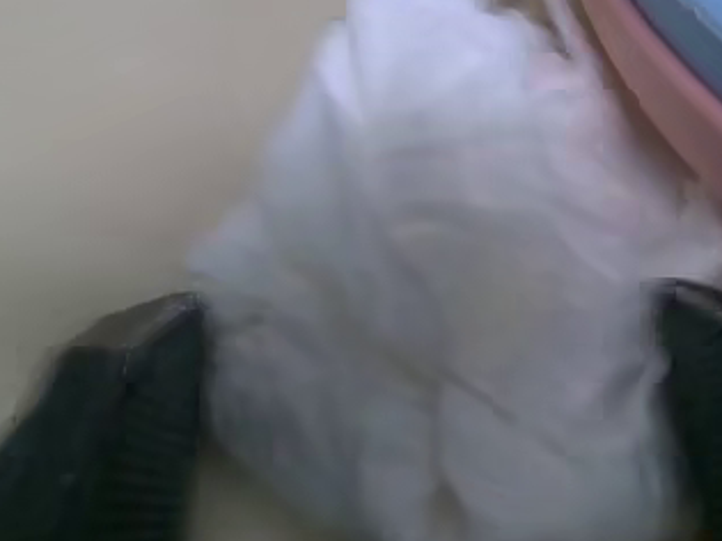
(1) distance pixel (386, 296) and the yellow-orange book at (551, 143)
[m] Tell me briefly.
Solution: I can't see the yellow-orange book here.
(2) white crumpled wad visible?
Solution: Yes
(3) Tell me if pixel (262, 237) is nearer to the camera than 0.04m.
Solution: No
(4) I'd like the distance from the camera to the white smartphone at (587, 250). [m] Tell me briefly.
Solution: This image doesn't seem to have a white smartphone in it.
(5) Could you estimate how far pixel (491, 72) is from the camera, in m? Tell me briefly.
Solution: In this image, the depth of pixel (491, 72) is roughly 0.104m.
